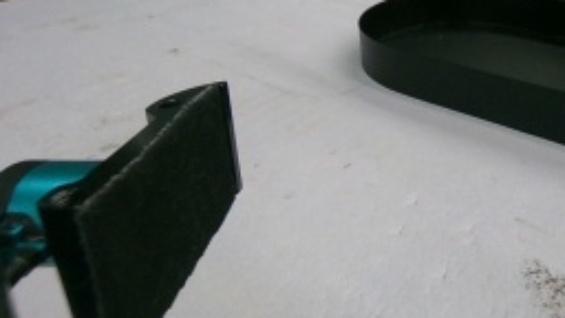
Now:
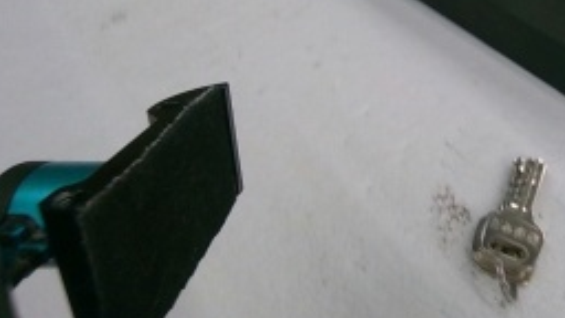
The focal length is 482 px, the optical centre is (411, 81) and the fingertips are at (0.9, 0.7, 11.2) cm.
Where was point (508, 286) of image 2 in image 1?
out of view
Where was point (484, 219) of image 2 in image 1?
out of view
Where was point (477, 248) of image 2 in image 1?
out of view
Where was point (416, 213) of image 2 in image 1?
[510, 293]
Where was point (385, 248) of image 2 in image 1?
out of view
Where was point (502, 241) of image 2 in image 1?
out of view
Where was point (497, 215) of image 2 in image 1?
out of view
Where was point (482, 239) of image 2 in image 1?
out of view
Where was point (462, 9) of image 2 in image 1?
[488, 99]
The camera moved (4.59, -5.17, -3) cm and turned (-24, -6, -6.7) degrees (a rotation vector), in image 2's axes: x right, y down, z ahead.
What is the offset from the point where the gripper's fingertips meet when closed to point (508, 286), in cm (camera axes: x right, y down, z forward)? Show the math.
Same point in image 1: out of view, so can't triangulate
Depth by eye: about 18.6 cm
Right of the camera = (x - centre x) * depth / focal length = (508 - 411) * 18.6 / 482 = 3.7 cm
Down from the camera = (y - centre y) * depth / focal length = (286 - 81) * 18.6 / 482 = 7.9 cm
From the fingertips = (right, down, depth) - fingertips = (3.7, 7.9, 18.6) - (0.9, 0.7, 11.2) = (2.8, 7.2, 7.4) cm
Between the fingers? no
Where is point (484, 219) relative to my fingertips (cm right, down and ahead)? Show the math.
Same point in image 1: out of view, so can't triangulate
Depth by eye: about 19.7 cm
Right of the camera = (x - centre x) * depth / focal length = (484 - 411) * 19.7 / 482 = 3.0 cm
Down from the camera = (y - centre y) * depth / focal length = (219 - 81) * 19.7 / 482 = 5.6 cm
From the fingertips = (right, down, depth) - fingertips = (3.0, 5.6, 19.7) - (0.9, 0.7, 11.2) = (2.1, 4.9, 8.5) cm
Between the fingers? no
